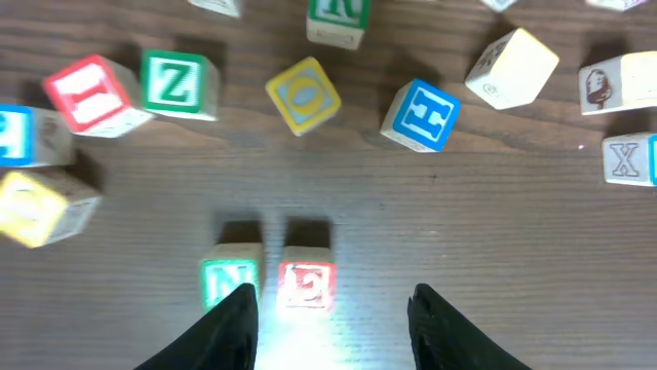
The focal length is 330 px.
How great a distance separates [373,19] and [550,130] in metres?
0.136

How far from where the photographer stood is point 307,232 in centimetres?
20.9

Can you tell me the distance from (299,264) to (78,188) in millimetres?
131

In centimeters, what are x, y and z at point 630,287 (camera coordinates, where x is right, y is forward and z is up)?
(21.0, 23.2, -7.1)

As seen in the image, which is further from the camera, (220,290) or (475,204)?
(475,204)

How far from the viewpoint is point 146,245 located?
0.201 meters

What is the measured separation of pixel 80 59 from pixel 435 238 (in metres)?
0.238

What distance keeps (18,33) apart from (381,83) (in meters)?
0.207

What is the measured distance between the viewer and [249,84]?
0.198 m

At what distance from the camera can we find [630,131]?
221 millimetres

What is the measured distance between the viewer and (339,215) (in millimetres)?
210

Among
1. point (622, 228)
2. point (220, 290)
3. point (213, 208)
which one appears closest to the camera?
point (220, 290)

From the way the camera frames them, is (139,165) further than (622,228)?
No

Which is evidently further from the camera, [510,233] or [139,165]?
[510,233]

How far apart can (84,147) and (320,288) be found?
0.159 meters

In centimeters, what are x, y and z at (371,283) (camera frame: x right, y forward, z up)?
(2.6, 21.5, -6.3)

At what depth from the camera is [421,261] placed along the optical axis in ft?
0.712

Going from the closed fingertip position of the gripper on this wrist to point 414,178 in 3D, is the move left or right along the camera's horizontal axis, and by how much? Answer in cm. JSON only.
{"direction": "right", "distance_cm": 5.4}

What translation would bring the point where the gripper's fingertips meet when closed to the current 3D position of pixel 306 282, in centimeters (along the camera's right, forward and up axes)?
(-1.2, 8.5, -1.8)

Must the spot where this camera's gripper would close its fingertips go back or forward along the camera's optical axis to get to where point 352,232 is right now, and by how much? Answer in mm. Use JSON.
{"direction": "forward", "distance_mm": 116}

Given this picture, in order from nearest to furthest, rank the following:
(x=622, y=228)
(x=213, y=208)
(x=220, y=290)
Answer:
(x=220, y=290) → (x=213, y=208) → (x=622, y=228)

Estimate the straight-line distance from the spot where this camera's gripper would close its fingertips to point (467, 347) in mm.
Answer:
44

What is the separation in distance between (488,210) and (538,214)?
0.036 meters

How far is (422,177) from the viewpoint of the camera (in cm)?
21.2

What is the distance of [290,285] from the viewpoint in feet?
0.587

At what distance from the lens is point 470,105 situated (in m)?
0.210

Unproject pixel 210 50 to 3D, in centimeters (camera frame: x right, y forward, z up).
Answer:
(-7.0, 19.5, 7.9)
